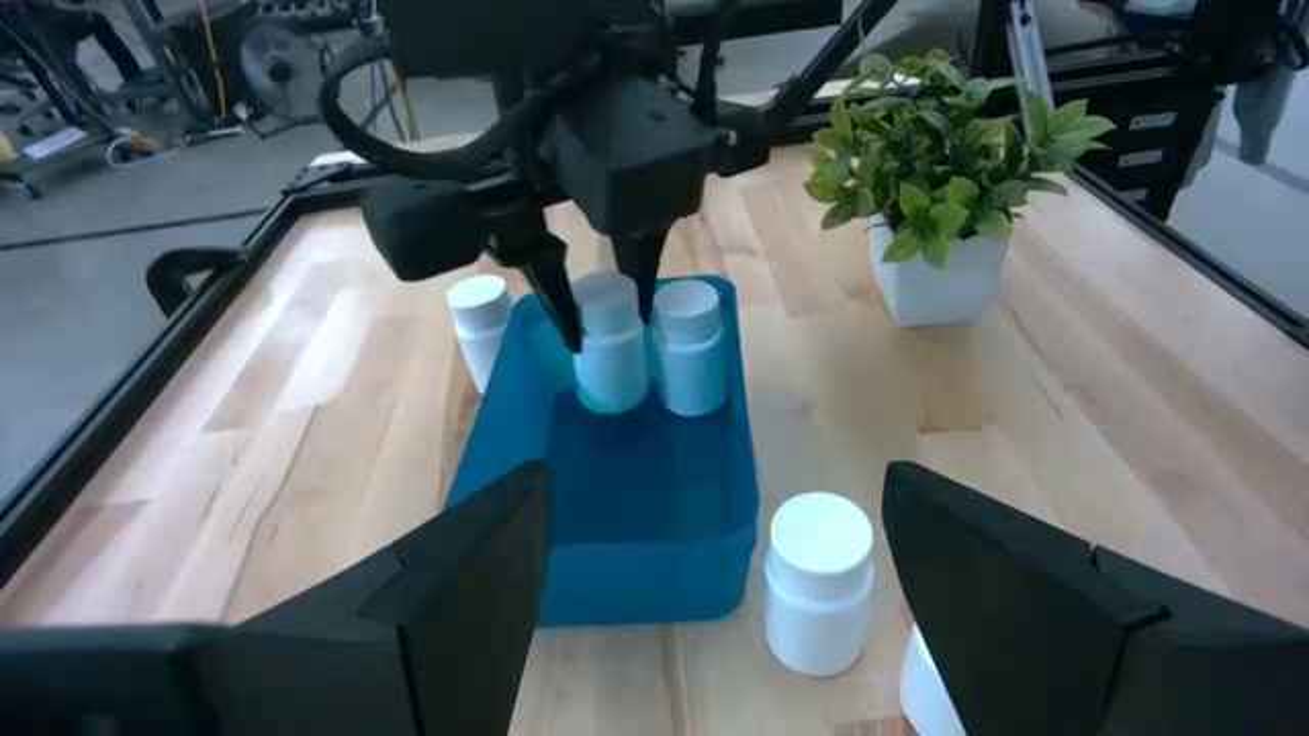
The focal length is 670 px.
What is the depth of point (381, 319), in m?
0.509
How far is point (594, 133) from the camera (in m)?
0.236
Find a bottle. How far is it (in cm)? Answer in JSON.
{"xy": [688, 319], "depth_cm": 34.6}
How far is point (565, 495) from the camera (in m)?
0.352
